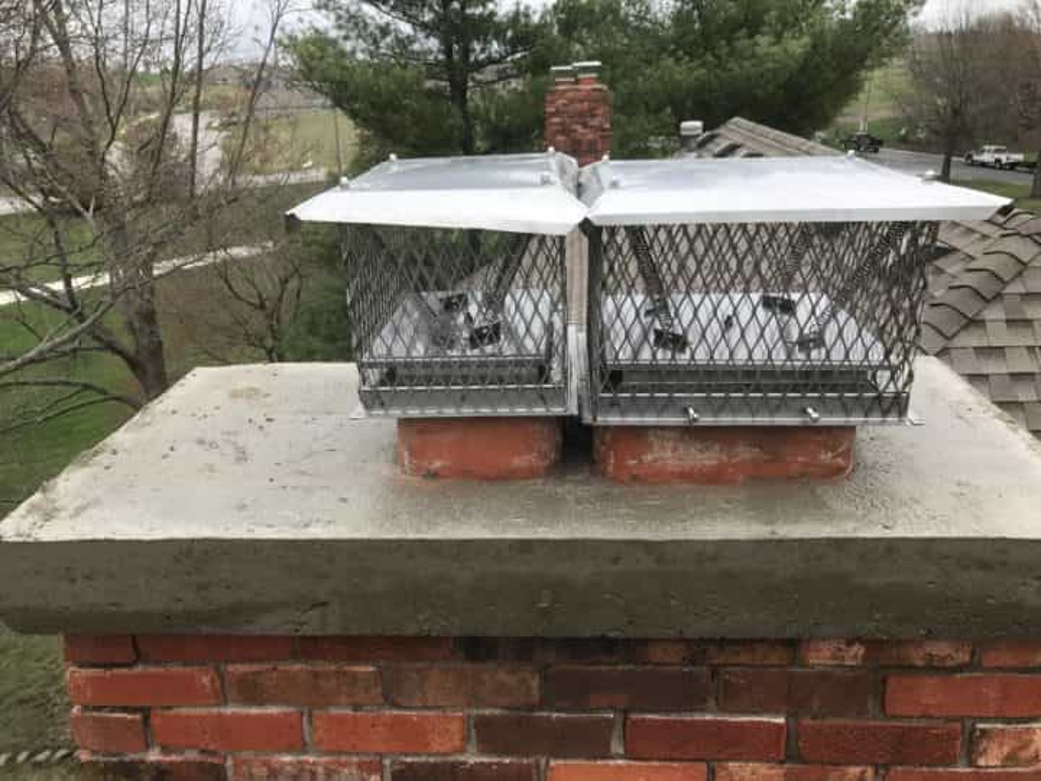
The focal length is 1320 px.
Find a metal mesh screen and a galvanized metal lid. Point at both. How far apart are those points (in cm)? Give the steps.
Metal mesh screen: at (754, 321), depth ~ 183.6 cm
Galvanized metal lid: at (771, 193), depth ~ 175.3 cm
Difference across the image ~ 16.7 cm
Depth difference = 183.6 - 175.3 = 8.3 cm
Straight-line distance = sqrt(difference across the image**2 + depth difference**2) = sqrt(16.7**2 + 8.3**2) = 18.6 cm
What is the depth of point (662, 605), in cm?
173.8
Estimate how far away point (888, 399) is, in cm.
180.6
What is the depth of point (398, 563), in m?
1.742
